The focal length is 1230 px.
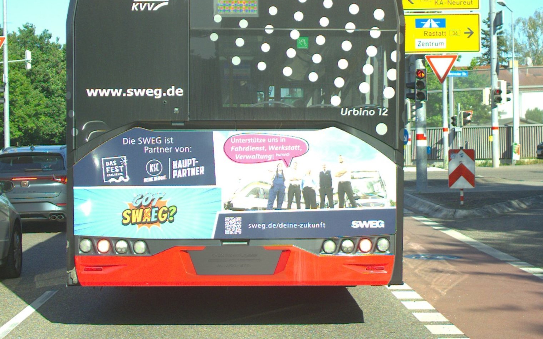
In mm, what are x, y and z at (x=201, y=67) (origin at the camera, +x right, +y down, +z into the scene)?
(-517, -749, 9041)

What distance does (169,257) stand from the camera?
358 inches

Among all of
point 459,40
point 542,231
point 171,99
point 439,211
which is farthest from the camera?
point 459,40

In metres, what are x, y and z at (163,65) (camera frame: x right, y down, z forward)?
(-0.79, -0.76, 9.01)

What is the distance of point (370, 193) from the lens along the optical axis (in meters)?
9.15

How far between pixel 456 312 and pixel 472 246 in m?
6.57

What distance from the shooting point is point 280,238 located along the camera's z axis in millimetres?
9054

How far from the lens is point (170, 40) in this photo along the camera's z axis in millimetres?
9044

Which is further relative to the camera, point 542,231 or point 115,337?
point 542,231

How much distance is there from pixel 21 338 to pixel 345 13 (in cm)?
347

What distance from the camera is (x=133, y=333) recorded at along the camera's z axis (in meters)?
9.66

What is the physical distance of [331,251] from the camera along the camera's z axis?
9.11 metres

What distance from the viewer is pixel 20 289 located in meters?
12.5

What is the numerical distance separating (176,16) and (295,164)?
1393 millimetres

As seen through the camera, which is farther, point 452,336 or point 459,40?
point 459,40

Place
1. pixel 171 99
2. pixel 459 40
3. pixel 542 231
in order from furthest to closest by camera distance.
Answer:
1. pixel 459 40
2. pixel 542 231
3. pixel 171 99

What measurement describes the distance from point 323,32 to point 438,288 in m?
4.23

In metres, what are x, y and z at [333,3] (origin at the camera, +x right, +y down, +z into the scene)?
(0.46, -1.22, 9.03)

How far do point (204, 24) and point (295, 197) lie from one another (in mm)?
1442

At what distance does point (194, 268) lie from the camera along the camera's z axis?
29.8 feet

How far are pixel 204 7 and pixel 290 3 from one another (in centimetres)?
64

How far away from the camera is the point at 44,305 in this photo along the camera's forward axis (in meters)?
11.2

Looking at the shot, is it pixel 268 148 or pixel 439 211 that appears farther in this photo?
pixel 439 211
